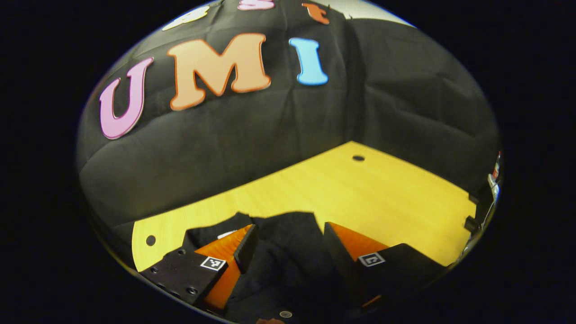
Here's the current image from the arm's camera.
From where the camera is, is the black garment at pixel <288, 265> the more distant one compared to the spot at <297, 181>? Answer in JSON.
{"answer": false}
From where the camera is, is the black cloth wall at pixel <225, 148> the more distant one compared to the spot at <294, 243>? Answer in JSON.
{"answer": true}
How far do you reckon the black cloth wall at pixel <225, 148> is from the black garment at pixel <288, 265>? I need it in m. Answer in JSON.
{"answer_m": 0.425}
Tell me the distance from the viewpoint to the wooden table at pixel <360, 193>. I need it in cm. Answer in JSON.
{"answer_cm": 40.6}
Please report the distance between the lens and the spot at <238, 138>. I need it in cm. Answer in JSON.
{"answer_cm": 45.5}
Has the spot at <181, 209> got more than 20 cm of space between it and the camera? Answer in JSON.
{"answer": true}
